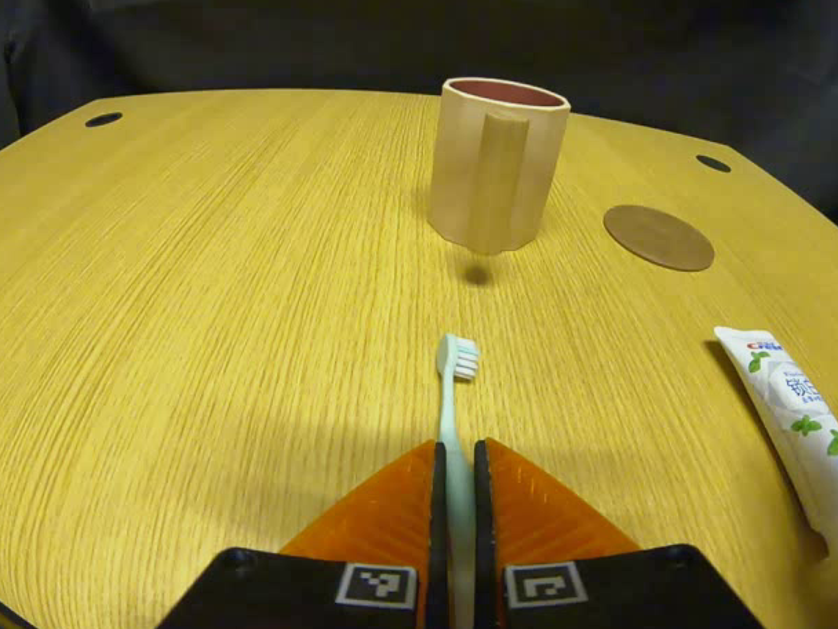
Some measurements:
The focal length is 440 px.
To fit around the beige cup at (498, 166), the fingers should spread 0.069 metres.
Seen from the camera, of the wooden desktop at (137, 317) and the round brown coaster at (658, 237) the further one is the round brown coaster.
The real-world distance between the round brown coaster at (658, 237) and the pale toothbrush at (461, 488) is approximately 0.254 metres.
